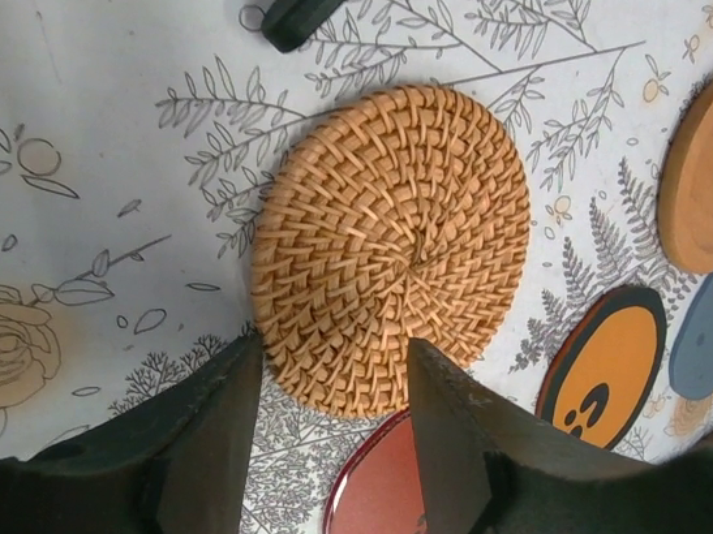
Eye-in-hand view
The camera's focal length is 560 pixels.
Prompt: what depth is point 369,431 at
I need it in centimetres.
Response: About 18.4 cm.

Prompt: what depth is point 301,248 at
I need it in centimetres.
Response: About 14.5 cm.

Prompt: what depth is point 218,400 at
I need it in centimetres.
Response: About 9.6 cm.

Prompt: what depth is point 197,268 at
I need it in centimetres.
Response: About 13.6 cm.

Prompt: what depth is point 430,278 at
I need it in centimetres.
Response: About 16.8 cm.

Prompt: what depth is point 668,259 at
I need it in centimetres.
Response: About 25.2 cm.

